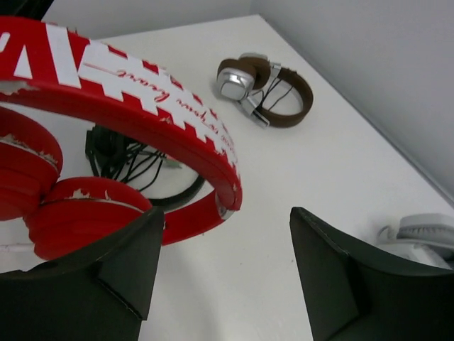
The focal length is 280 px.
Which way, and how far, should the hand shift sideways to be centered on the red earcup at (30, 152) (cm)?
10.8 to the left

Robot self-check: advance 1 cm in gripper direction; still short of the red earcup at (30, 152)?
yes

